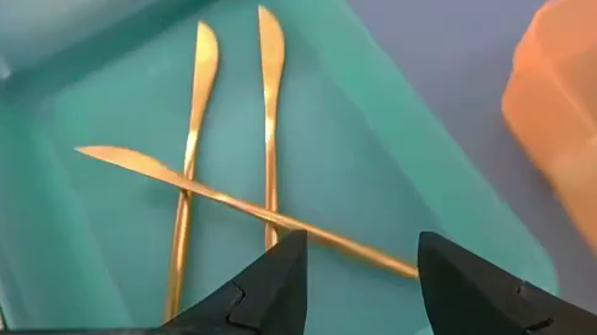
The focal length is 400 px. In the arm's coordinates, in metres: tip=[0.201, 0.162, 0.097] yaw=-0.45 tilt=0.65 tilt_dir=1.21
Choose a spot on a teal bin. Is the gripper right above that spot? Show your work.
Teal bin: at (5, 138)
Going straight down, the gripper lands at: (362, 272)
Offset right in the image: about -0.195 m
Offset up in the image: about 0.071 m
Image right, in the arm's axes = (cos(yaw), sin(yaw)) = (cos(-0.45), sin(-0.45)) = (0.900, -0.435)
Image up, in the arm's axes = (-sin(yaw), cos(yaw)) = (0.435, 0.900)
Move = offset right * image right + offset up * image up = -0.195 * (0.900, -0.435) + 0.071 * (0.435, 0.900) = (-0.145, 0.149) m
New position = tip + move = (0.201, 0.162) + (-0.145, 0.149) = (0.056, 0.311) m
Distance to move = sqrt((-0.145)^2 + 0.149^2) = 0.208 m
Lined up (within 0.02 m)? 0.208 >= 0.02, so no
